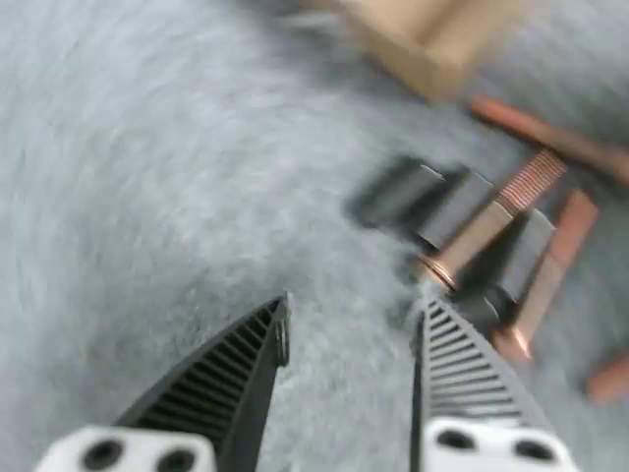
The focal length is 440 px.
<question>Distance of pixel (189, 450) relative to pixel (107, 205) (centimetres)?</question>
<answer>21.0 cm</answer>
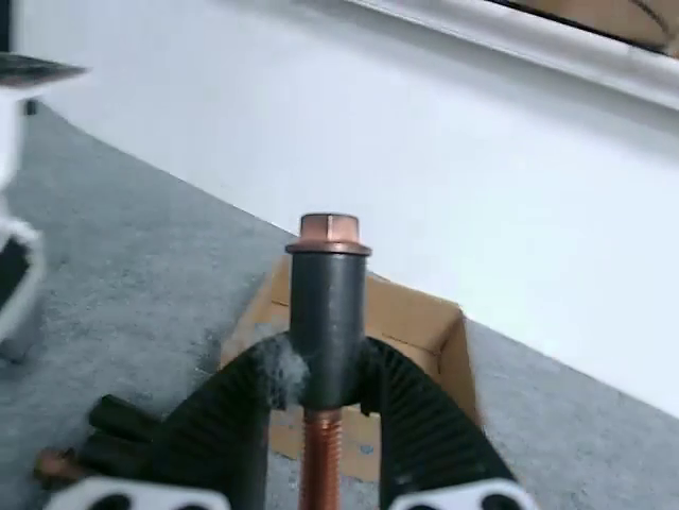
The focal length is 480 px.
<question>Distance of pixel (589, 395) relative to pixel (469, 312) (centimetres)?</question>
<answer>12.8 cm</answer>
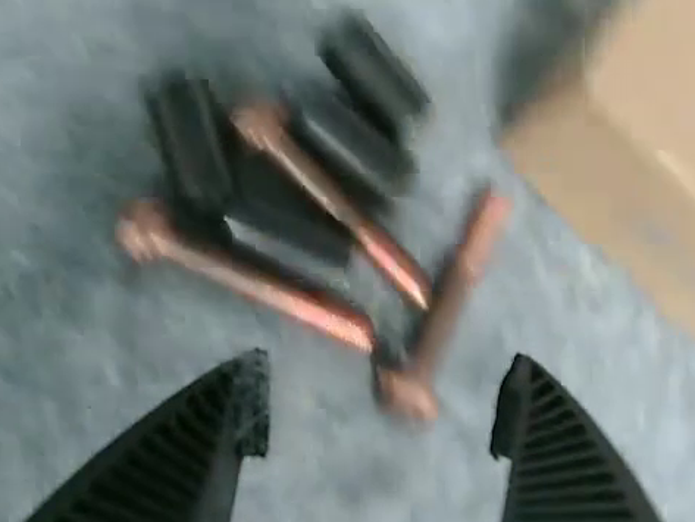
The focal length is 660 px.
<question>Distance of pixel (81, 12) relative to pixel (232, 349) (centimetres)?</question>
<answer>10.5 cm</answer>
